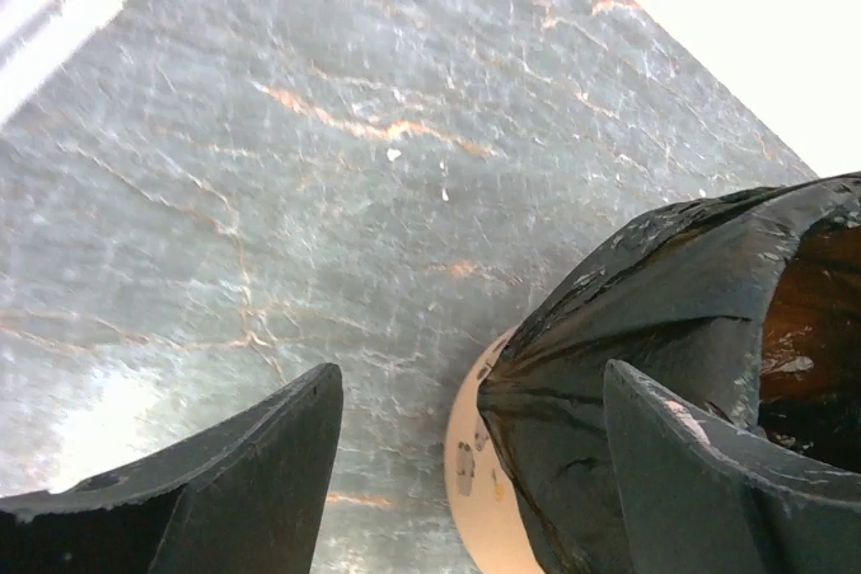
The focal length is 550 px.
Operator: In this picture, the bag near (804, 299) is left of the gripper or right?
a) left
b) right
Robot: b) right
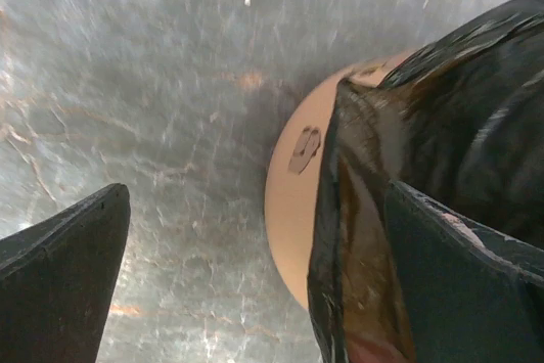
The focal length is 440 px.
Operator: In this picture, the bag near (504, 170) is left of the gripper or right?
a) right
b) left
Robot: a) right
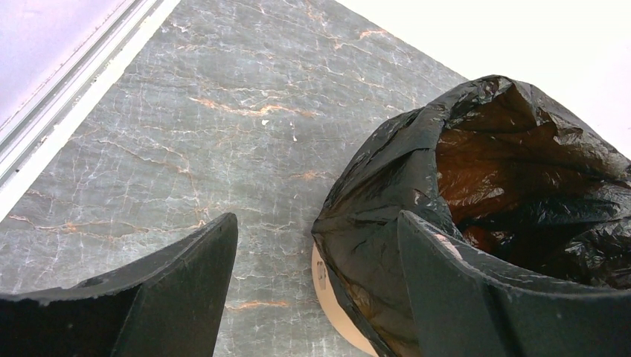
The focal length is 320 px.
Operator: In this picture, the bag near (487, 161) is left of the gripper or right?
a) right
b) left
Robot: a) right
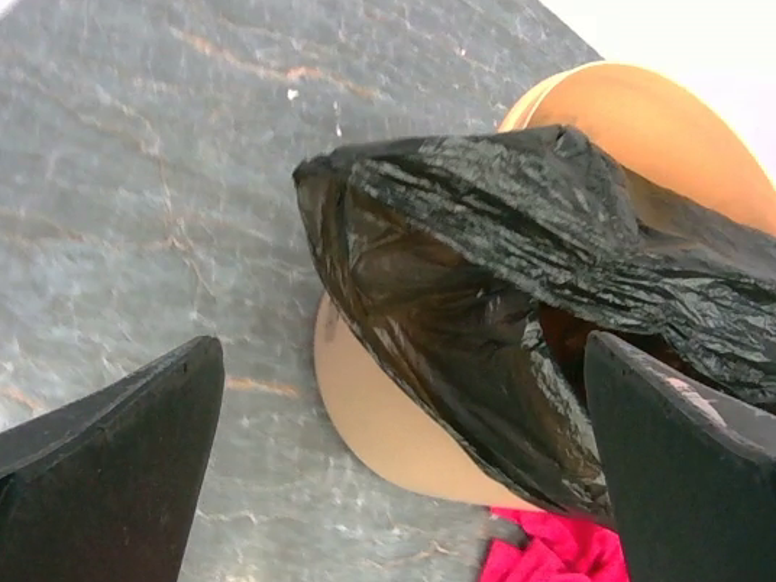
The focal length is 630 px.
Operator: In this picture, the bag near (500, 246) is left of the gripper or right?
a) right
b) left
Robot: a) right
